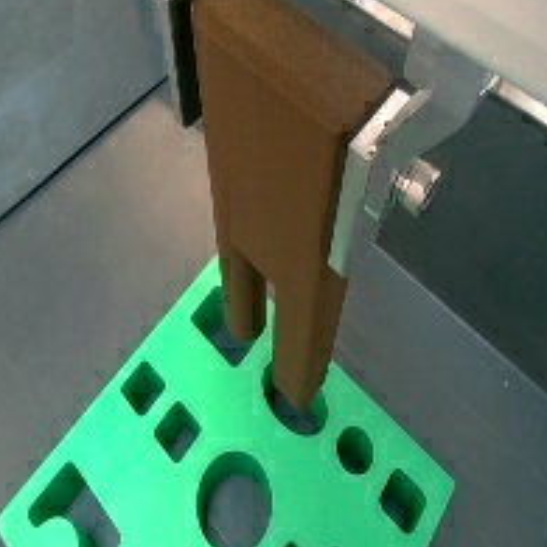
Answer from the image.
Input: Distance of the point at <388, 357> relative to the point at <68, 517> in cm?
Output: 29.3 cm.
Input: Distance of the point at <481, 245> relative to the point at <329, 253> in cm?
Output: 28.7 cm.
Input: Distance of the point at <413, 338> relative to the point at <253, 427> in cm?
Output: 17.9 cm.
Input: What depth would a depth sensor at the camera report for the point at <68, 517> in cm?
Output: 33.9 cm.
Input: Tell me which of the point at <253, 427> and the point at <413, 338> is more distant from the lens.
Output: The point at <413, 338>.
Input: What's the range from the camera to the point at <481, 245> in cm?
Output: 38.1 cm.
Input: Depth of the point at <329, 253> from the viewer in cm?
Output: 14.1 cm.
Input: I'm trying to tell which is farther from the camera, the point at <388, 357> or the point at <130, 178>.
Output: The point at <130, 178>.
